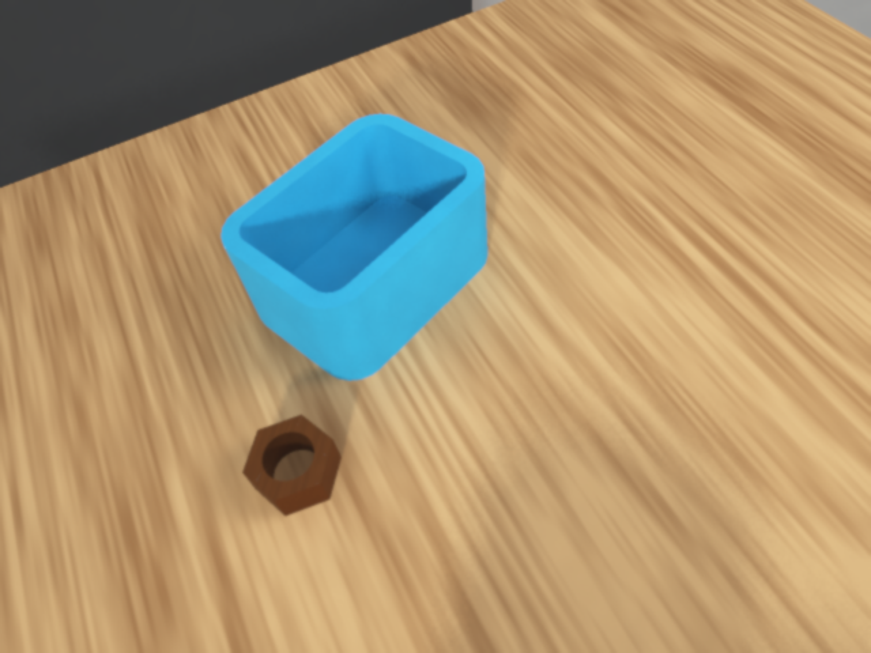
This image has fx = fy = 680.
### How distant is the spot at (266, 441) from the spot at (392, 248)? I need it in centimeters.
approximately 7 cm

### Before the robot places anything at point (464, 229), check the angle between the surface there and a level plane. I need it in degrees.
approximately 90 deg

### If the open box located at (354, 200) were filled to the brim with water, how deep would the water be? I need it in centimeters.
approximately 4 cm

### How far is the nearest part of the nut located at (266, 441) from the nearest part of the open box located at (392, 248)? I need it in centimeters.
approximately 2 cm

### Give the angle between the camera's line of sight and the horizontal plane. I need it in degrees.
approximately 54 deg

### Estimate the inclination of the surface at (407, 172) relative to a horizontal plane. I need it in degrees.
approximately 90 deg

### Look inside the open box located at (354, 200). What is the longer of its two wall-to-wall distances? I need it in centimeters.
approximately 7 cm

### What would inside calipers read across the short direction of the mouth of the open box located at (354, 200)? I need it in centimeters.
approximately 5 cm

